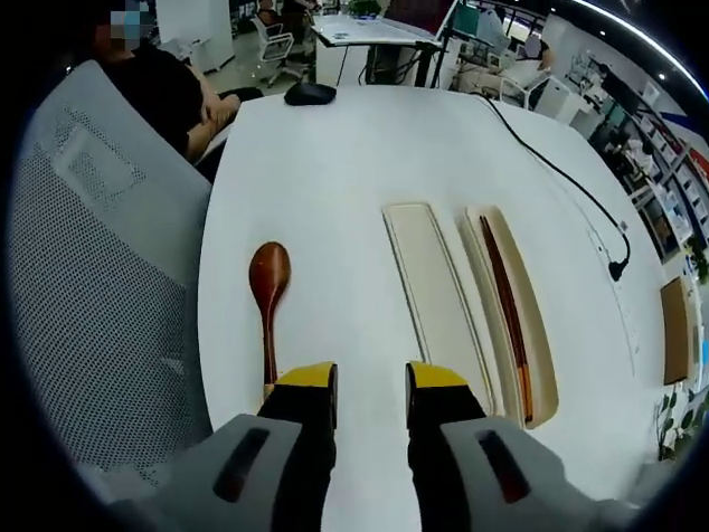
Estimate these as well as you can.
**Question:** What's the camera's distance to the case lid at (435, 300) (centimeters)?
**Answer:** 20.4 cm.

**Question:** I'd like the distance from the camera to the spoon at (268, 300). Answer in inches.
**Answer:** 7.5 in.

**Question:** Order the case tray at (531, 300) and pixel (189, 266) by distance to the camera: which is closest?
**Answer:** The case tray at (531, 300).

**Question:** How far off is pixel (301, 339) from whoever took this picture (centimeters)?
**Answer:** 18.6 cm.

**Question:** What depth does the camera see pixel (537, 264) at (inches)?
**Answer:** 8.9 in.

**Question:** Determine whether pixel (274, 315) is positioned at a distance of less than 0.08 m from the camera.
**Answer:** No.

